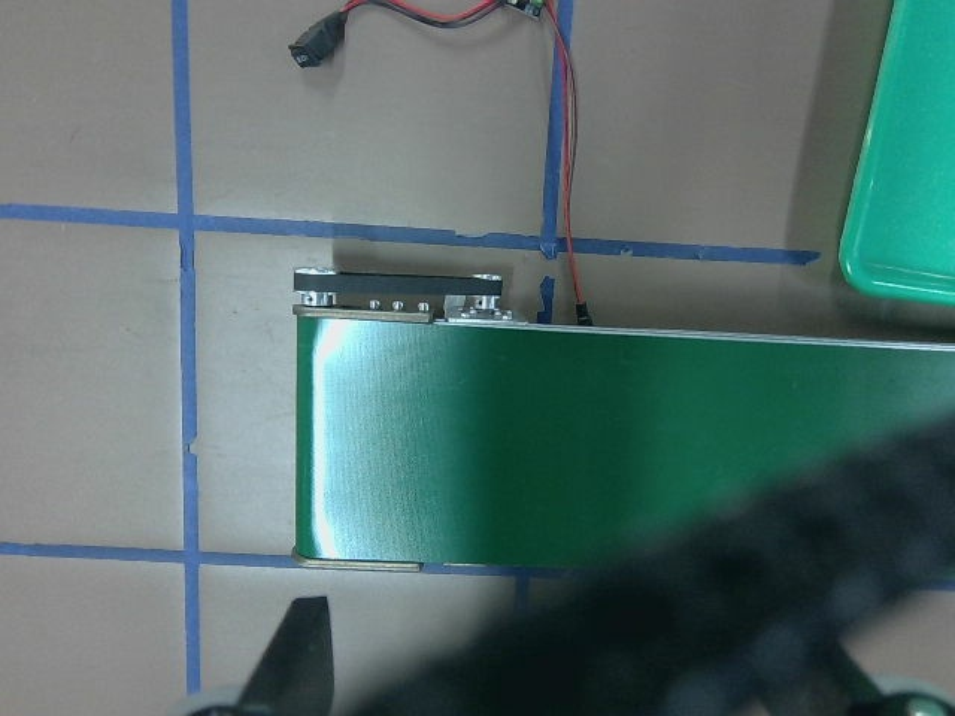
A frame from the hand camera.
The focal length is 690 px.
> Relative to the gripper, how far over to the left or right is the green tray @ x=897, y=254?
It comes to 0.273 m to the right.
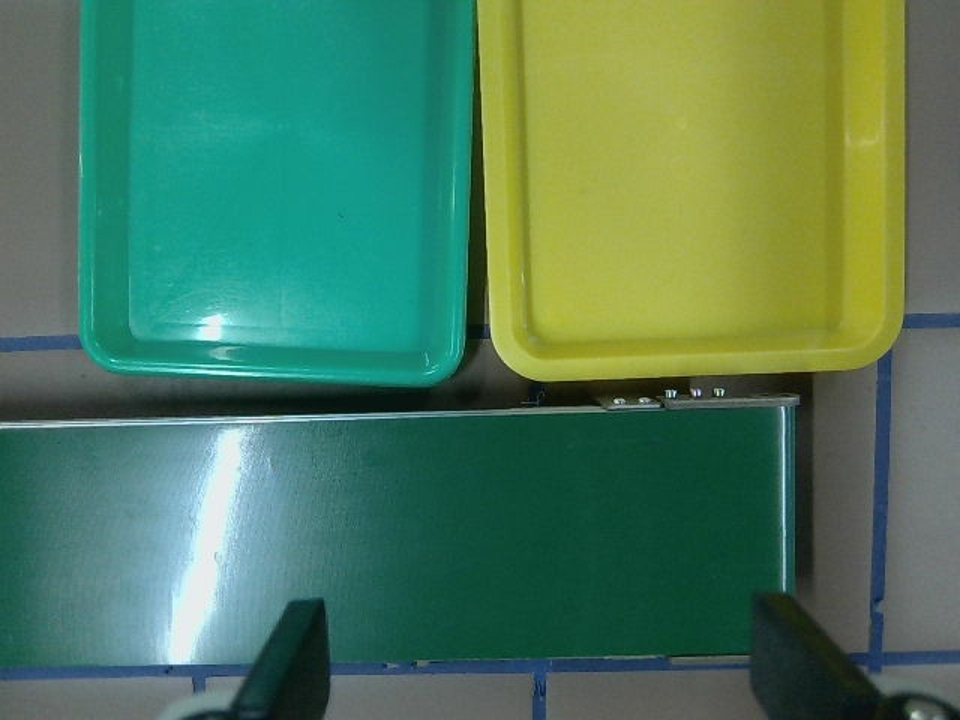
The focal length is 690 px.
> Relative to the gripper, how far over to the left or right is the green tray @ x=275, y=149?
It comes to 0.153 m to the left.
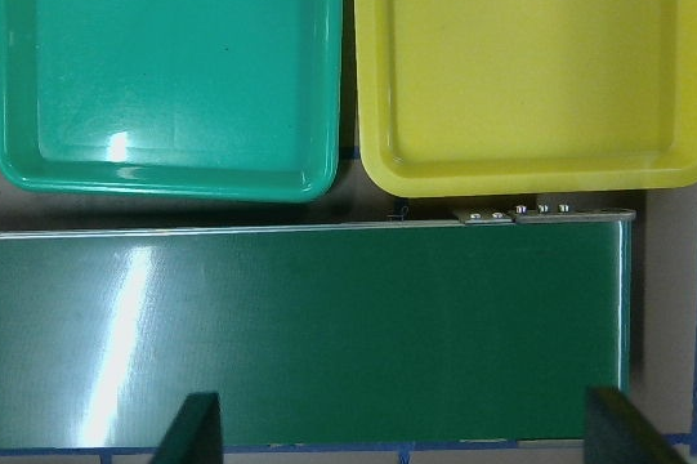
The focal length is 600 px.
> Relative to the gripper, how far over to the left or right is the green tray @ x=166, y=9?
It comes to 0.154 m to the left.
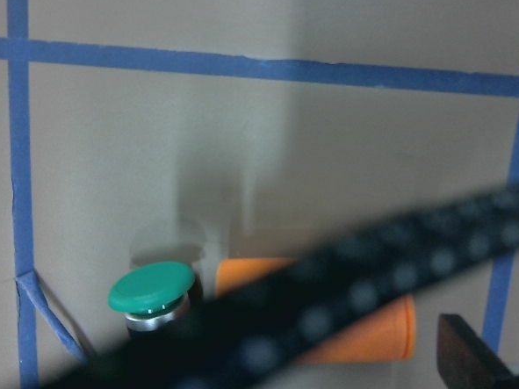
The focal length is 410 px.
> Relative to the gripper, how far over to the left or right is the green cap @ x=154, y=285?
It comes to 0.067 m to the left.
